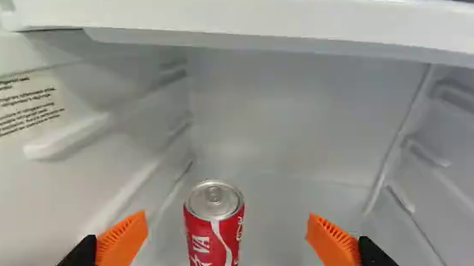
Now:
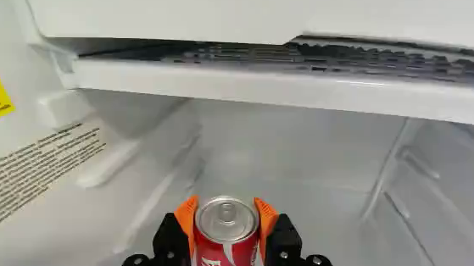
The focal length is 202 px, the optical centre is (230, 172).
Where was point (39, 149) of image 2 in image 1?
out of view
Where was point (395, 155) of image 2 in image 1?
[399, 144]
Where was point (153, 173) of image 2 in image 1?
[130, 156]
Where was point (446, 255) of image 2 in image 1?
[458, 250]
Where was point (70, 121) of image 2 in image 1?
[11, 71]
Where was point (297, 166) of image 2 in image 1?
[293, 158]
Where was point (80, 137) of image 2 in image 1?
[26, 95]
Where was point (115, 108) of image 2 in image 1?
[78, 70]
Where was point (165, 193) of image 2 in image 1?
[146, 183]
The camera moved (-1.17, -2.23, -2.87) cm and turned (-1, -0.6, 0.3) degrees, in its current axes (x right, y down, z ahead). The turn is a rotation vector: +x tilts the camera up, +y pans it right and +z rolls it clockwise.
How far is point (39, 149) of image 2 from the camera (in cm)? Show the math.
In image 1: out of view, so can't triangulate
Depth ≈ 11.9 cm
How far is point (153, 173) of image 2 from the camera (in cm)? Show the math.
In image 1: (130, 156)
Lens distortion: small
With the camera's turn undone = (130, 156) rotated by (1, 0.6, -0.3) degrees = (132, 153)
Shift in x = 132 − 153 = -21 px
Pixels from centre = 132 − 230 = -98 px
Depth = (focal length × move right − pixels from centre × move ahead) ÷ shift = (202 × (-1.17) − (-98) × (-2.87)) ÷ (-21) = (-236.34 − 281.26) ÷ (-21) = -517.6 ÷ (-21) = 24.6 cm
